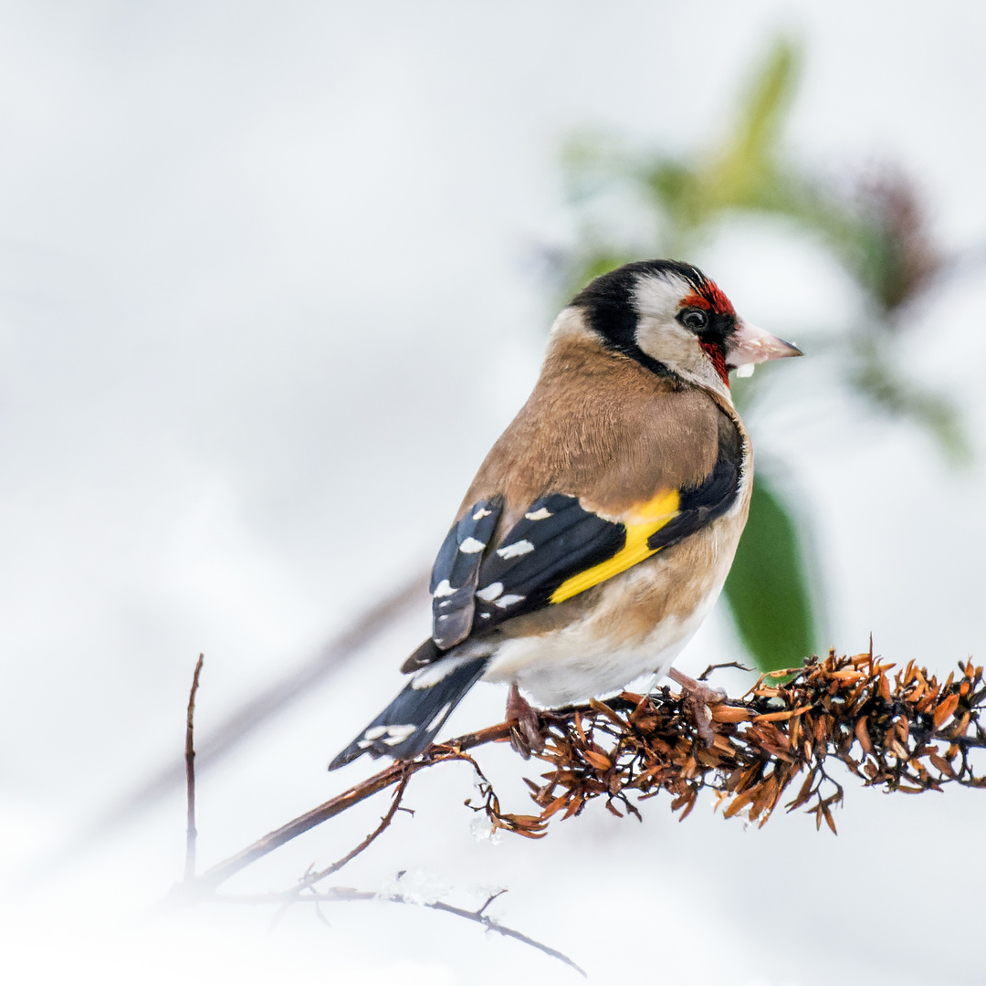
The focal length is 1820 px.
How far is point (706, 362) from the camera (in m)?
0.355
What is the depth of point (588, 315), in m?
0.362
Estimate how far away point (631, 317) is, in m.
0.356
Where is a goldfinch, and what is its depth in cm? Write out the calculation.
Location: (592, 508)
Endpoints: (410, 757), (720, 291)
Span in the image = sqrt((720 - 410)**2 + (757 - 291)**2) = 560 px
True span ~ 9.5 cm
Depth = focal length * true span / span in the image = 1820 * 9.5 / 560 = 30.9 cm
